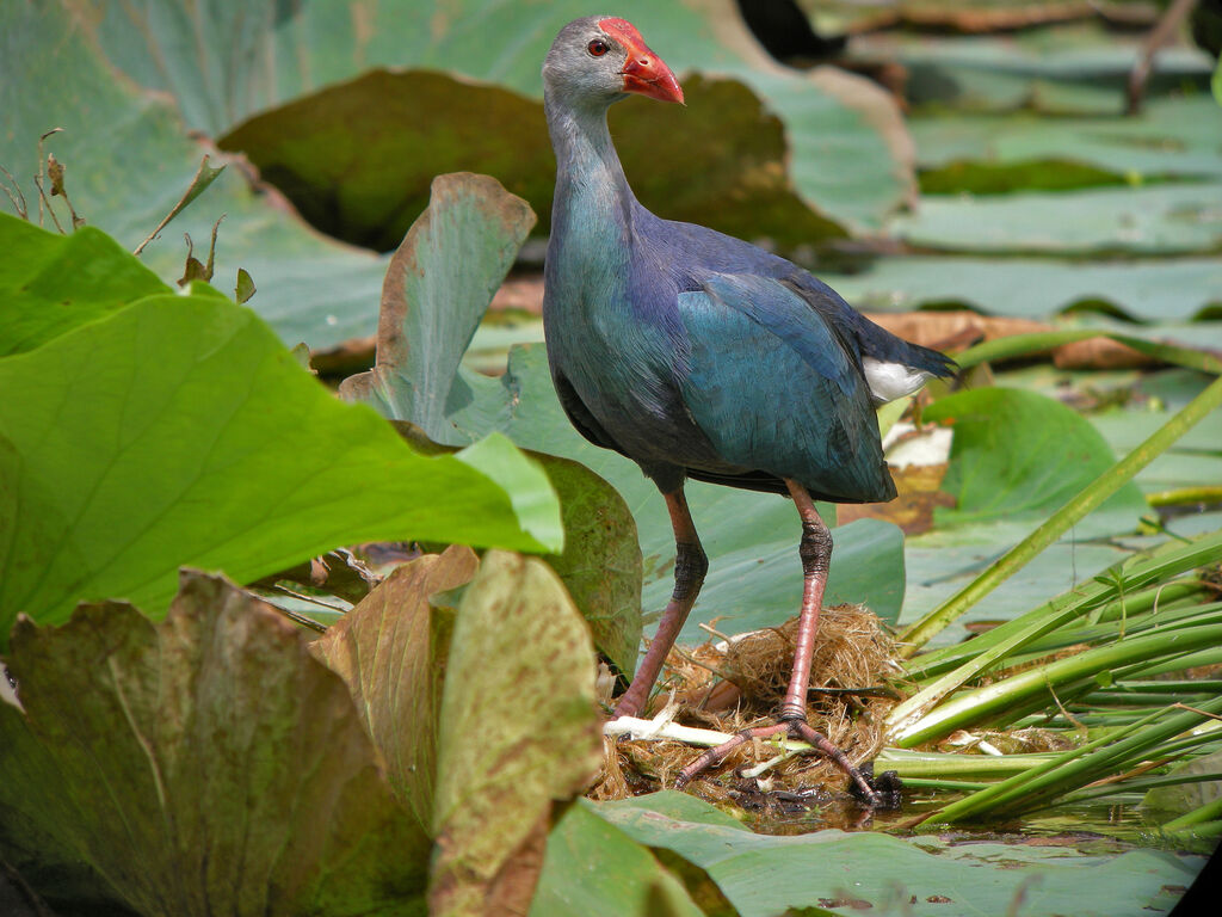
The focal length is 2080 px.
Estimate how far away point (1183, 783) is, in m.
0.97
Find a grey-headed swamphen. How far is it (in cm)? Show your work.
Pixel: (702, 352)
Edges: (567, 29), (872, 799)
Apparent size = √((872 − 567)² + (799 − 29)²) = 828 px
Actual size ≈ 42.3 cm
Depth = focal length × actual size / apparent size = 2080 × 42.3 / 828 = 106.3 cm
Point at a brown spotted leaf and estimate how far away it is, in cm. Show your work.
Pixel: (401, 668)
Edges: (408, 562), (420, 824)
Apparent size = √((420 − 408)² + (824 − 562)²) = 262 px
Actual size ≈ 10.7 cm
Depth = focal length × actual size / apparent size = 2080 × 10.7 / 262 = 84.9 cm
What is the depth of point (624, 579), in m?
1.00
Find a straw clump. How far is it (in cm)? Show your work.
Pixel: (758, 699)
Edges: (590, 794), (895, 657)
Apparent size = √((895 − 590)² + (794 − 657)²) = 334 px
Actual size ≈ 17.9 cm
Depth = focal length × actual size / apparent size = 2080 × 17.9 / 334 = 111.5 cm
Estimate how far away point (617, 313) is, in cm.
103.4
